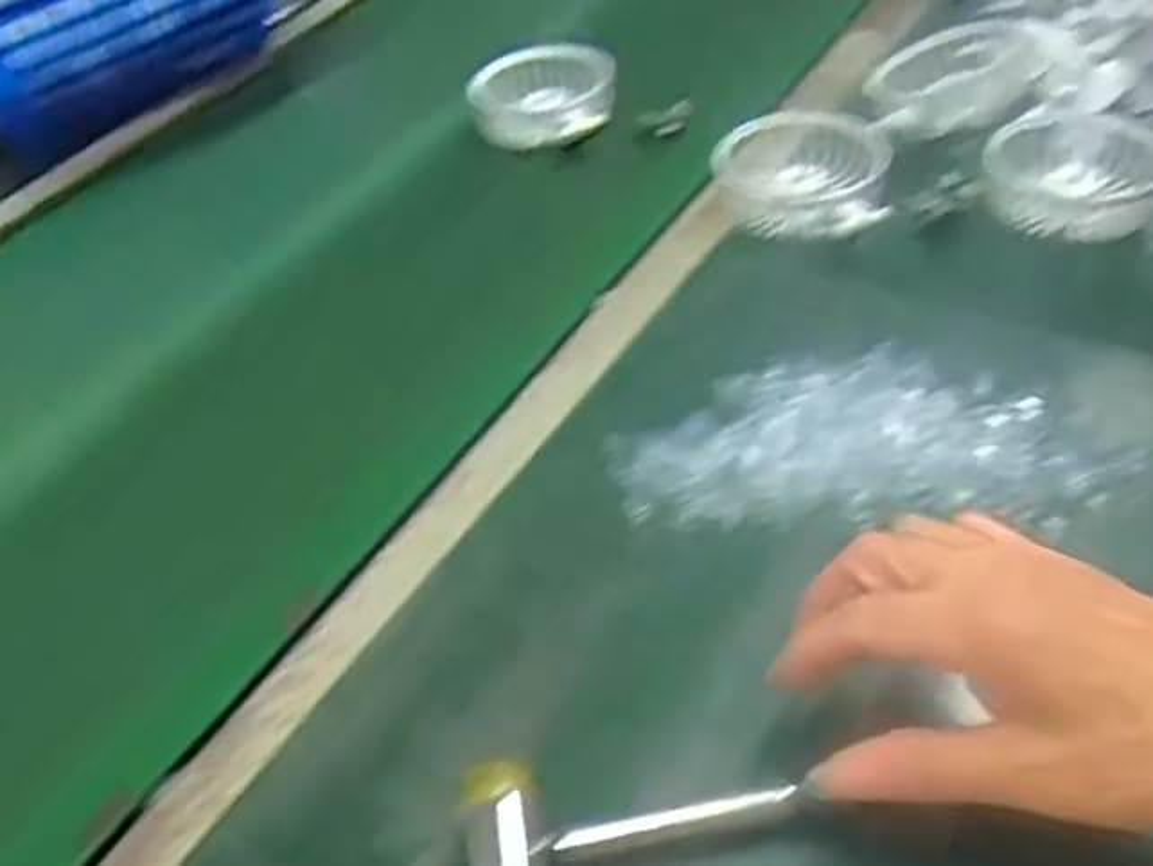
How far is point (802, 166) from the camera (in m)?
0.599
